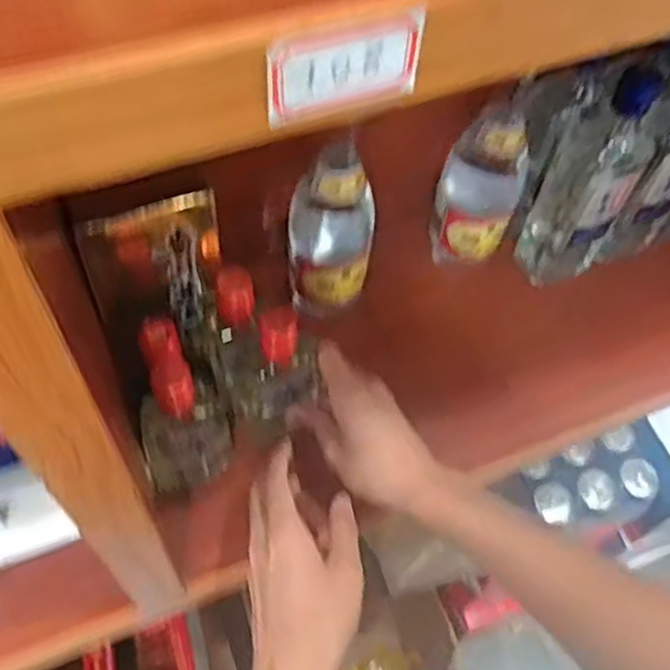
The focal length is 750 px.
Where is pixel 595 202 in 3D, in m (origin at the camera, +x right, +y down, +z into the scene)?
(0.225, -0.115, 0.642)

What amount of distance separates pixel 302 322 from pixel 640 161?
1.074ft

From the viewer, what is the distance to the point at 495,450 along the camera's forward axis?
80.6 cm

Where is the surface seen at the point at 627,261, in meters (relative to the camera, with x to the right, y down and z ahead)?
(0.299, -0.075, 0.762)

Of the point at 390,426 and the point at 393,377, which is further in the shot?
the point at 393,377

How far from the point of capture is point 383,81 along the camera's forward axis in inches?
7.87

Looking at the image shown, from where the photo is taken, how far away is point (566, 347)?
798 millimetres

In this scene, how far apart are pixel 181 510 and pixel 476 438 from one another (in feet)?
1.093

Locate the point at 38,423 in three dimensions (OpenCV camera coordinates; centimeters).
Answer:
(-10.9, 3.2, 27.7)

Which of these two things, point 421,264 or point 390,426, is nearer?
point 390,426

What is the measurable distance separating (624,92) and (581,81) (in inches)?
1.51

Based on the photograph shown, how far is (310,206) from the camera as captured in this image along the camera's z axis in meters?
0.612

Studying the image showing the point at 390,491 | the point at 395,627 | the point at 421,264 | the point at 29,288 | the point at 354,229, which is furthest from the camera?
the point at 395,627

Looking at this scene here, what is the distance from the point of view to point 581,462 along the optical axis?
1062mm

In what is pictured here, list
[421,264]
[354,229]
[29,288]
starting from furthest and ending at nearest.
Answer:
[421,264] → [354,229] → [29,288]

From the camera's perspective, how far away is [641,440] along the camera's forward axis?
42.35 inches

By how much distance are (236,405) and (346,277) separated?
152mm

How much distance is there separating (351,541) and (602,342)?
0.412 m

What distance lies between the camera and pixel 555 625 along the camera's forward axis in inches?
18.93

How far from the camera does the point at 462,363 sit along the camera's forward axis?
793mm

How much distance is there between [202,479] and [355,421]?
15.0cm

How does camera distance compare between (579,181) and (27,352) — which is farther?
(579,181)

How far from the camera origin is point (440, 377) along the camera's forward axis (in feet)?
2.588
